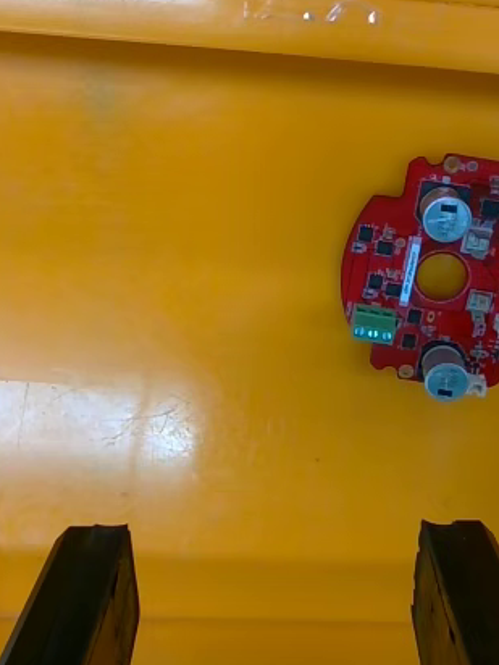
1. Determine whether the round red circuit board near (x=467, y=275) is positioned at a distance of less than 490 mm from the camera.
Yes
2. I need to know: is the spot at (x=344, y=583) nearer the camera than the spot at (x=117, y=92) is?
No
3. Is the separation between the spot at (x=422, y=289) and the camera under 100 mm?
No
